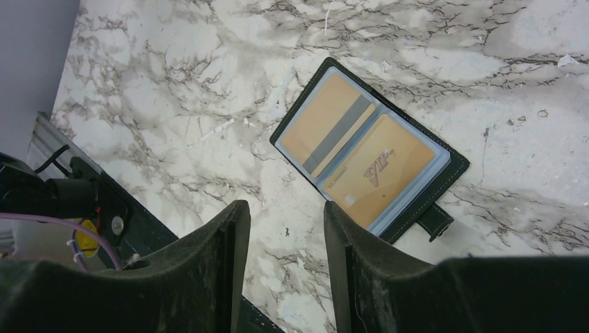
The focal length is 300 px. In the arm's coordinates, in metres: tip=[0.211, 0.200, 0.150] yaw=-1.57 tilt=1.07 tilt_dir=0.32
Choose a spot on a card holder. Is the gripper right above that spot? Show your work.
Card holder: pixel (315, 137)
Where the gripper would land: (365, 203)
Error right in the image ≈ -0.044 m
Error up in the image ≈ 0.062 m
Image right, in the arm's axes = (cos(yaw), sin(yaw)) = (cos(-1.57), sin(-1.57)) = (0.001, -1.000)
Image up, in the arm's axes = (-sin(yaw), cos(yaw)) = (1.000, 0.001)
Move = error right × image right + error up × image up = -0.044 × (0.001, -1.000) + 0.062 × (1.000, 0.001) = (0.062, 0.044) m
New position = tip + move = (0.211, 0.200) + (0.062, 0.044) = (0.273, 0.244) m
Distance to move = √(0.062² + 0.044²) = 0.076 m
Lined up (within 0.02 m)? 0.076 ≥ 0.02, so no
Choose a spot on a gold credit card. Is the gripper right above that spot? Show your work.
Gold credit card: pixel (389, 156)
Where the gripper would land: (365, 203)
Error right in the image ≈ 0.022 m
Error up in the image ≈ 0.039 m
Image right, in the arm's axes = (cos(yaw), sin(yaw)) = (cos(-1.57), sin(-1.57)) = (0.001, -1.000)
Image up, in the arm's axes = (-sin(yaw), cos(yaw)) = (1.000, 0.001)
Move = error right × image right + error up × image up = 0.022 × (0.001, -1.000) + 0.039 × (1.000, 0.001) = (0.039, -0.022) m
New position = tip + move = (0.211, 0.200) + (0.039, -0.022) = (0.250, 0.178) m
Distance to move = √(0.039² + (-0.022)²) = 0.045 m
Lined up (within 0.02 m)? 0.045 ≥ 0.02, so no
